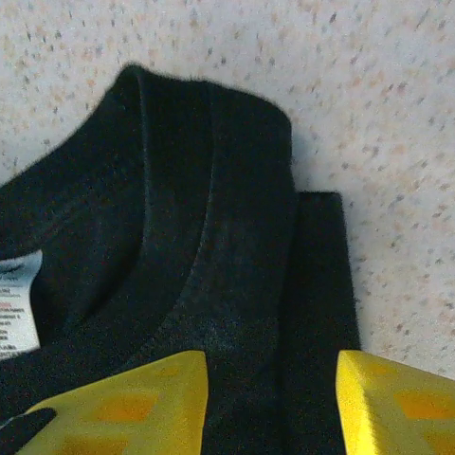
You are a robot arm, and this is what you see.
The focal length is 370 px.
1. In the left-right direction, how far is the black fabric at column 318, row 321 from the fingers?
right by 1.7 cm
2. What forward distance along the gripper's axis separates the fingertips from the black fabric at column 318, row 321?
3.7 cm
